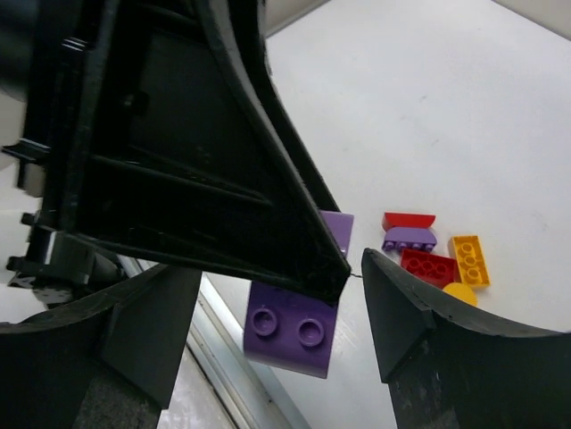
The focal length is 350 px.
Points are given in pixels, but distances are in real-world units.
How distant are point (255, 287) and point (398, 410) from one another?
5.8 centimetres

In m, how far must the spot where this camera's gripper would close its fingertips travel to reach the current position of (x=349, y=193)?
0.363

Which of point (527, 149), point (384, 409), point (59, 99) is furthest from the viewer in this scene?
point (527, 149)

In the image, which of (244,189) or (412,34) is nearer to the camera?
(244,189)

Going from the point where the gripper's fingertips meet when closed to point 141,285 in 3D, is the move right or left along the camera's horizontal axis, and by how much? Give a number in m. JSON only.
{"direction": "left", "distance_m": 0.038}

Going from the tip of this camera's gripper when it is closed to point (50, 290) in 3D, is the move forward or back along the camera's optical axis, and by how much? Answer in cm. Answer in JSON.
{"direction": "forward", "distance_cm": 20.6}

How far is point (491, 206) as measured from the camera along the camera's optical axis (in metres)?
0.468

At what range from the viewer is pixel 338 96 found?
0.581m

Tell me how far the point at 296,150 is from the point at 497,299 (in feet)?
1.256

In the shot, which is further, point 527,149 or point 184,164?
point 527,149

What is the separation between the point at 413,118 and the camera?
54.6 cm

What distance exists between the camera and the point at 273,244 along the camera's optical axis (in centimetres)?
10.7

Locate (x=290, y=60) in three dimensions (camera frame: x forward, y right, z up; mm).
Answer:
(631, -5, 274)

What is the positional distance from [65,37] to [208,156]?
0.046 m

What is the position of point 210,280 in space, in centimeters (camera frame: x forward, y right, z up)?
(46.6, -11.1, -9.1)

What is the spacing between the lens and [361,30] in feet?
2.120

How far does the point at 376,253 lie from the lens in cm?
13.7

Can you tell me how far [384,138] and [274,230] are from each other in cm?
46.8

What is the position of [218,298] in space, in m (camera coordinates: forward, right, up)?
(0.454, -0.098, -0.112)

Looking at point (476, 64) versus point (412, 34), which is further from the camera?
point (412, 34)

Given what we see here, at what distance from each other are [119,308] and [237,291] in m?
0.380

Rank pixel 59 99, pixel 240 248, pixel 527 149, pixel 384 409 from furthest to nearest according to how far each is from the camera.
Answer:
pixel 527 149 > pixel 384 409 > pixel 240 248 > pixel 59 99

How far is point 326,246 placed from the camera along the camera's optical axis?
0.351 ft

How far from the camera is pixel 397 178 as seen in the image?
0.502m

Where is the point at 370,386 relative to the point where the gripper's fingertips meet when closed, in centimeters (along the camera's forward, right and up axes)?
(24.0, 9.2, -17.6)

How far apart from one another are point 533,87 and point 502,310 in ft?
1.210

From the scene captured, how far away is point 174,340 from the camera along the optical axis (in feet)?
0.392
